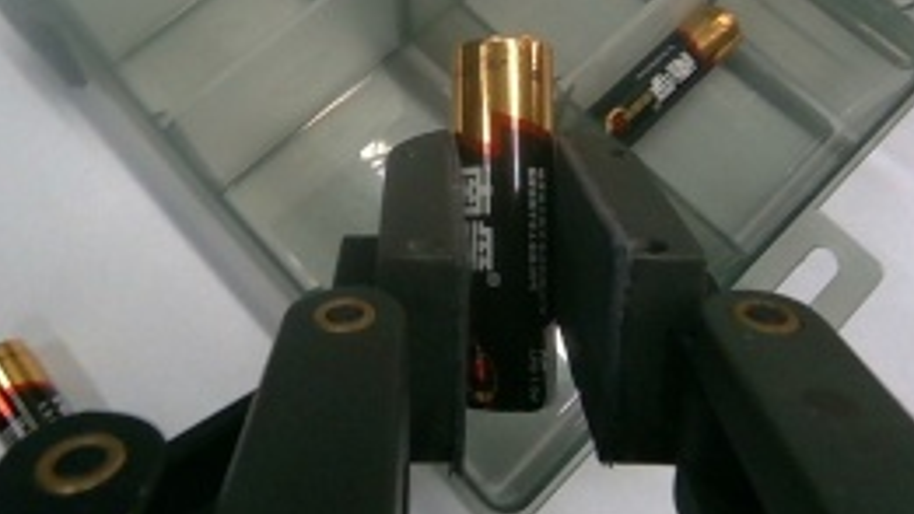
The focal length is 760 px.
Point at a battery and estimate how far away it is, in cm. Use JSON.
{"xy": [502, 64], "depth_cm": 10.3}
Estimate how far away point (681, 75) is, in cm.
18.5
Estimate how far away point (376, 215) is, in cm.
18.7
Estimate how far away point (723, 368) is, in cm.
6.5
